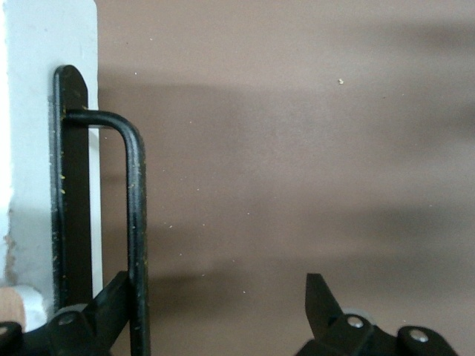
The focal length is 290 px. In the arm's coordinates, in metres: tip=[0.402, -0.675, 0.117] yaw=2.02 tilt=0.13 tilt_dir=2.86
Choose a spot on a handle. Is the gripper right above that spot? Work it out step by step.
Handle: pixel (133, 222)
Spot straight below the gripper: (219, 243)
Error right in the image ≈ -0.040 m
Error up in the image ≈ 0.044 m
Image right, in the arm's axes = (cos(yaw), sin(yaw)) = (cos(2.02), sin(2.02)) = (-0.434, 0.901)
Image up, in the arm's axes = (-sin(yaw), cos(yaw)) = (-0.901, -0.434)
Move = error right × image right + error up × image up = -0.040 × (-0.434, 0.901) + 0.044 × (-0.901, -0.434) = (-0.022, -0.055) m
Goal = tip + move = (0.402, -0.675) + (-0.022, -0.055) = (0.380, -0.730) m
Distance to move = √((-0.022)² + (-0.055)²) = 0.059 m
Lined up (within 0.02 m)? 0.059 ≥ 0.02, so no
